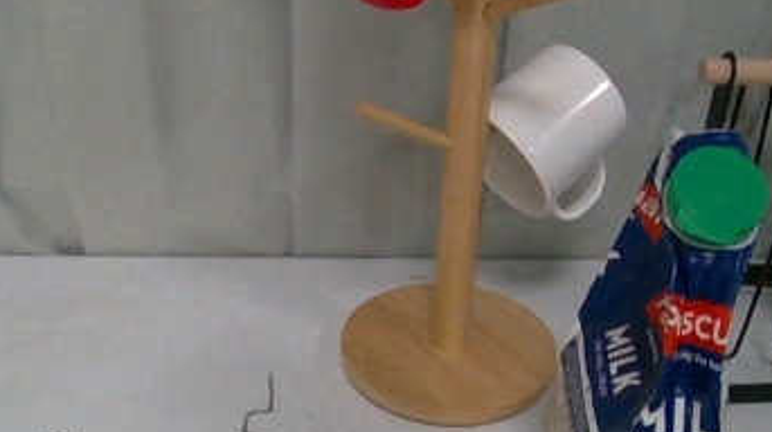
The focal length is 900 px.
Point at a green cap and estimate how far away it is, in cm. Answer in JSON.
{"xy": [719, 194], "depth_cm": 27.8}
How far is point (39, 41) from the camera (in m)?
0.51
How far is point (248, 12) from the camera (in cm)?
51.1
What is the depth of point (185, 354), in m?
0.54
